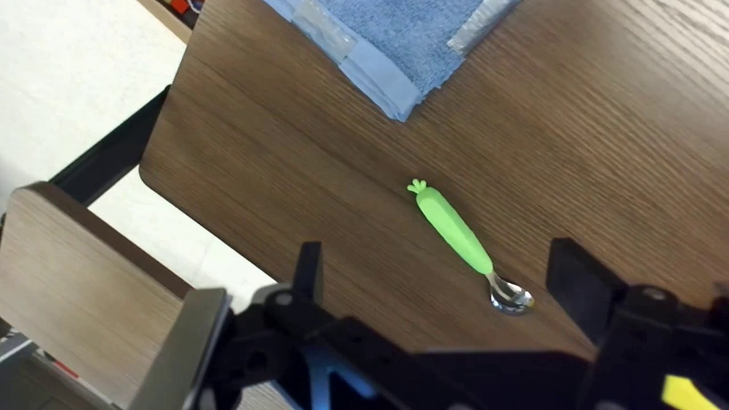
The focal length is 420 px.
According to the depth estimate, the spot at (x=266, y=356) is 10.5 cm from the camera.
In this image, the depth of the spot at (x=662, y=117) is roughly 29.0 cm.
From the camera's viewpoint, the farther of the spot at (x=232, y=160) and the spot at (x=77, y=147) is the spot at (x=77, y=147).
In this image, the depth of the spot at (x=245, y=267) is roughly 162.8 cm.
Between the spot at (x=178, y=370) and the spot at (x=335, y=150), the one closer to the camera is the spot at (x=178, y=370).
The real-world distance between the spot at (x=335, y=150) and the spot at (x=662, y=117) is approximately 24.5 cm.
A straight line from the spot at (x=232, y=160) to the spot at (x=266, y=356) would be 32.4 cm long.
